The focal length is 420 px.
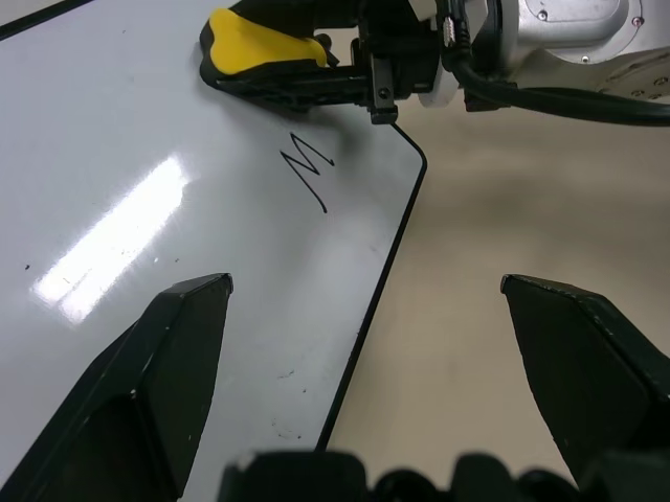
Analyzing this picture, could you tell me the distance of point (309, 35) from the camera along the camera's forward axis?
0.21 meters

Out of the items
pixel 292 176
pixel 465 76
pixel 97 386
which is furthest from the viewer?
pixel 292 176

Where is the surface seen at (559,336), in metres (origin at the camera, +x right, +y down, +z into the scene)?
(0.044, 0.016, 0.080)

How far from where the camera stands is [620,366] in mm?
65

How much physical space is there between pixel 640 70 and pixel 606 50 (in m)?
0.03

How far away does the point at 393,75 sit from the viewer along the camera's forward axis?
0.20 metres

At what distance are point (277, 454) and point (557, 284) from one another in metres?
0.07

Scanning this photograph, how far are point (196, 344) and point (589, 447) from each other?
0.07 m

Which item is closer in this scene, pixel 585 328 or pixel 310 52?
pixel 585 328

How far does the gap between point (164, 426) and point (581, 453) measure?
0.234ft

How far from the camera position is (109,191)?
16.4cm

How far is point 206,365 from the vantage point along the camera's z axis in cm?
8.5

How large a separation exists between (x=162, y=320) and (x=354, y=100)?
0.587 feet

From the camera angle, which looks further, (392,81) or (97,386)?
(392,81)

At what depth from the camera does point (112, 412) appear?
5.8cm

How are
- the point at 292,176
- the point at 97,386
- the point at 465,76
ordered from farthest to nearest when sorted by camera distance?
1. the point at 292,176
2. the point at 465,76
3. the point at 97,386

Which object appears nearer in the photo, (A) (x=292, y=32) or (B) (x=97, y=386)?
(B) (x=97, y=386)

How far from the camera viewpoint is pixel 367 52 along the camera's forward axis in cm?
19.3

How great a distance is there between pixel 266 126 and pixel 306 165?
3.0 cm

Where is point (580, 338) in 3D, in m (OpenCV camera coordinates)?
(0.044, 0.016, 0.074)

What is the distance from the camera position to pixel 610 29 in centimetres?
19.0

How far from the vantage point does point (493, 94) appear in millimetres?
158

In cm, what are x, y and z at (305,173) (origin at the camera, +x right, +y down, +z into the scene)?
(-1.6, -4.4, 22.7)
